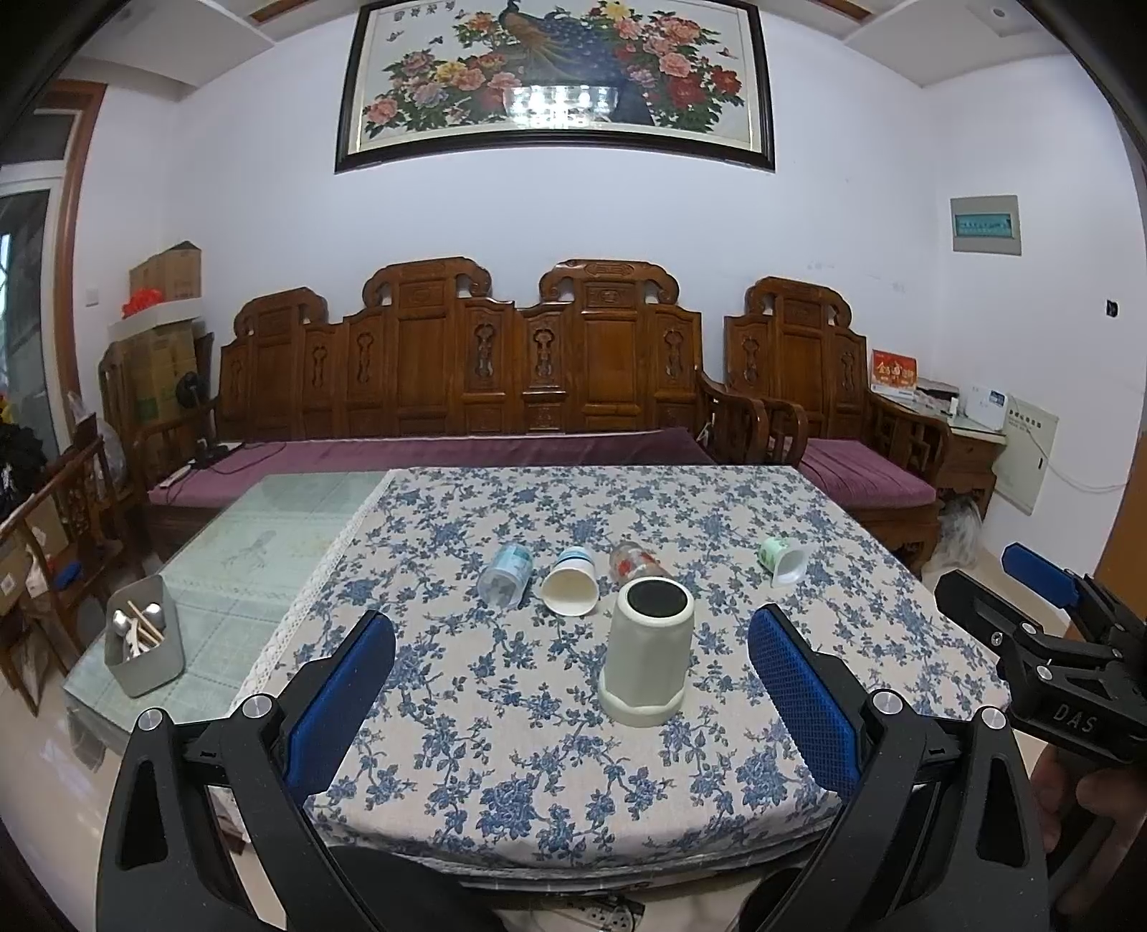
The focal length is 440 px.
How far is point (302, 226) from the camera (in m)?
1.381
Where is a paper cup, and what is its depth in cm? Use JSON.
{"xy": [571, 583], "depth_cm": 53.9}
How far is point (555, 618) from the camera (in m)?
0.542
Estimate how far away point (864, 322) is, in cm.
155.3
